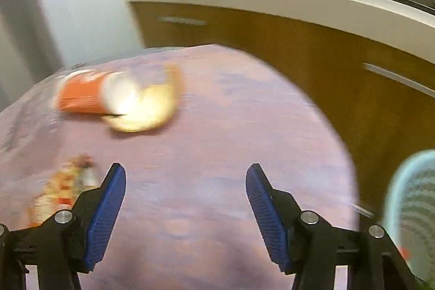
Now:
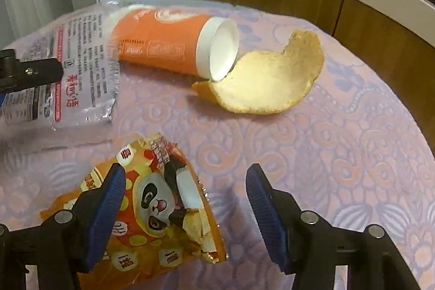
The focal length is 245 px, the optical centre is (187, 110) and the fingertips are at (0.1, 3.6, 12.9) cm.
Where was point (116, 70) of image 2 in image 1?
[58, 120]
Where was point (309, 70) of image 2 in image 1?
[174, 92]
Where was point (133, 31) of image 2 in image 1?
[69, 92]
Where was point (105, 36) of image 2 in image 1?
[52, 98]
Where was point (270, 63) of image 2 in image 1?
[156, 93]
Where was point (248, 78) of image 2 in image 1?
[142, 107]
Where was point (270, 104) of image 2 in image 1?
[154, 121]
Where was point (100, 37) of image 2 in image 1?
[49, 101]
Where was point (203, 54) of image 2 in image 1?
[106, 100]
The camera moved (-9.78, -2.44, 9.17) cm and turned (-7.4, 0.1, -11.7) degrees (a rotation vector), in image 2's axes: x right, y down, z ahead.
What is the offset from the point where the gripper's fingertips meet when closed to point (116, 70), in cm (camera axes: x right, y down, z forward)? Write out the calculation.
In image 1: (58, 120)
Lens distortion: too large to triangulate
Depth by eye ≈ 17.6 cm
Right of the camera ≈ -5.2 cm
Down from the camera ≈ -3.0 cm
From the fingertips = (right, down, depth) − fingertips = (-5.2, -3.0, 17.6) − (0.1, 3.6, 12.9) = (-5.3, -6.6, 4.7) cm
Between the fingers? no
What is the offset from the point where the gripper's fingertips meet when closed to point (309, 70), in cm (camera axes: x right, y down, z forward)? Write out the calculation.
In image 1: (174, 92)
Lens distortion: too large to triangulate
Depth by eye ≈ 16.7 cm
Right of the camera ≈ 9.3 cm
Down from the camera ≈ -3.1 cm
From the fingertips = (right, down, depth) − fingertips = (9.3, -3.1, 16.7) − (0.1, 3.6, 12.9) = (9.2, -6.7, 3.8) cm
Between the fingers? no
